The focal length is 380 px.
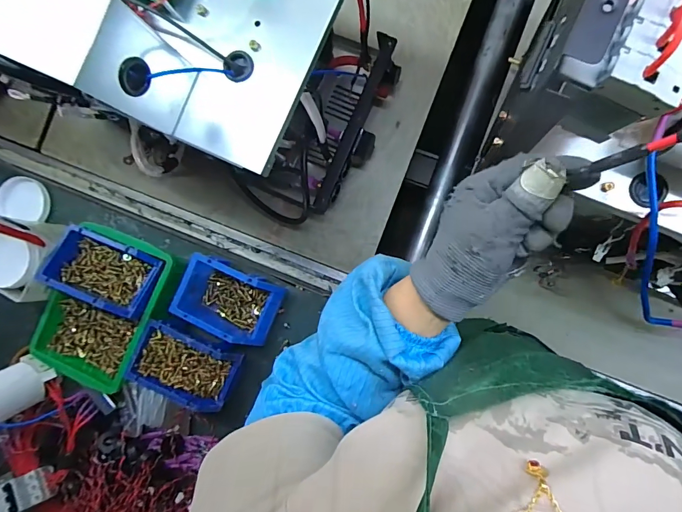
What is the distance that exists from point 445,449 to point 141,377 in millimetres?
585

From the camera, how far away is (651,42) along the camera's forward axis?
197 mm

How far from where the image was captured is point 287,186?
0.70 meters

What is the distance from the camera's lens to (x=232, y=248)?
736 mm

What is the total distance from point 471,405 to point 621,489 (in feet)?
0.27

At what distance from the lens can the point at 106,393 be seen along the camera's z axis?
2.267 ft

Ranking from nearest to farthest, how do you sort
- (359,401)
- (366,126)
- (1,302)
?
(359,401) < (366,126) < (1,302)

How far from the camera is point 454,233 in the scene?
0.850 ft

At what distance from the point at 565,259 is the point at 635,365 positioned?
0.21m

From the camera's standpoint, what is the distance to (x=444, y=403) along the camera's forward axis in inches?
9.27

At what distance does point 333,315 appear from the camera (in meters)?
0.33

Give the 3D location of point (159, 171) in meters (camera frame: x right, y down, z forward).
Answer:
(-0.238, -0.112, 0.527)

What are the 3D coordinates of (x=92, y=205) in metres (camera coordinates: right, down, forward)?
(-0.471, -0.097, 0.771)

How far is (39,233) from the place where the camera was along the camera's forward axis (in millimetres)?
662

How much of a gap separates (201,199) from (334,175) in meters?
0.29

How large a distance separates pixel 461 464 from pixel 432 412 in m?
0.03

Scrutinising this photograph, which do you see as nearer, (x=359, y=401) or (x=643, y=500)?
(x=643, y=500)

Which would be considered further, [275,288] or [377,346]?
[275,288]

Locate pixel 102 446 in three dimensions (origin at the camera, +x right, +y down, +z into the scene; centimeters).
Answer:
(-40.9, 32.9, 69.8)

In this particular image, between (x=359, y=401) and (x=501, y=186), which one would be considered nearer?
(x=501, y=186)

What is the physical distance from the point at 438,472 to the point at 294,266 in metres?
0.53

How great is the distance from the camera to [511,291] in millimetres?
619

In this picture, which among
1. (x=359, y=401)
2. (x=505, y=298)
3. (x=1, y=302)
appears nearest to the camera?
(x=359, y=401)
